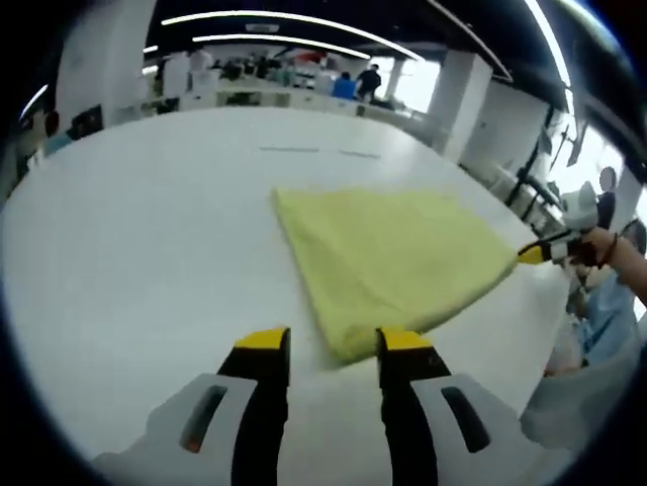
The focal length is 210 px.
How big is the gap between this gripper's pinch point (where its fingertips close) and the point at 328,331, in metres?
0.036

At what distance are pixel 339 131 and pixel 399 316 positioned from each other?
0.630 metres

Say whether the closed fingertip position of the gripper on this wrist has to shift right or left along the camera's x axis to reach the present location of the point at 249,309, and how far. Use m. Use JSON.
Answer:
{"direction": "left", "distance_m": 0.063}

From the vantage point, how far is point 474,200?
0.473 m

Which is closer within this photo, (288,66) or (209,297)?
(209,297)

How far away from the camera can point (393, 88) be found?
5.121 meters

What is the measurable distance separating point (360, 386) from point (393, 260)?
0.454ft

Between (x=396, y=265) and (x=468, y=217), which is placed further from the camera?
(x=468, y=217)

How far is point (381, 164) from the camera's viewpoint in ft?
1.551

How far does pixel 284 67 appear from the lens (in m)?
4.523

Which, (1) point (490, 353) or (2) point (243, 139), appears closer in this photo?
(1) point (490, 353)

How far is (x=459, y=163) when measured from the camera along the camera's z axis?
4.371 m

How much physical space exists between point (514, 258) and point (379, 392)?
0.372 meters

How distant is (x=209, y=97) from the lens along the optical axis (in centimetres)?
147.7

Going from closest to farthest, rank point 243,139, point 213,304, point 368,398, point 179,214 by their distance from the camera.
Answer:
point 368,398 → point 213,304 → point 179,214 → point 243,139

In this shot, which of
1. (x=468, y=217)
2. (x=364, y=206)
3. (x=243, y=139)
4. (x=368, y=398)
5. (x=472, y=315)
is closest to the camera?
(x=368, y=398)

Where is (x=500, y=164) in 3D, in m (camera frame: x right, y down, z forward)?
(3.670, -1.611, 3.393)

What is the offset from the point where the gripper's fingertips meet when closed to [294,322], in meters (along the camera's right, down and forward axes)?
(-0.026, 0.014, 0.031)

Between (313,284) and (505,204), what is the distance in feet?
3.646

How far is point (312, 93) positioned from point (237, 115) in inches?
64.83

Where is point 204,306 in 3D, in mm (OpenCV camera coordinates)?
(-102, 54, 144)

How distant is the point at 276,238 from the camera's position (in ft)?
0.721

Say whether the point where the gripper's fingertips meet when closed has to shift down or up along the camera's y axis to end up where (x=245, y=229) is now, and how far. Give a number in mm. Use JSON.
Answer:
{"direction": "up", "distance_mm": 61}

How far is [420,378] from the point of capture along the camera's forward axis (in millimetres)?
64

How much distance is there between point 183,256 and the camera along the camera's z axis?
0.565ft

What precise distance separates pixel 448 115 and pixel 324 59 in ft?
13.738

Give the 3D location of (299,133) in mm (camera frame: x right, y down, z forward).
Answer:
(-88, -288, 534)
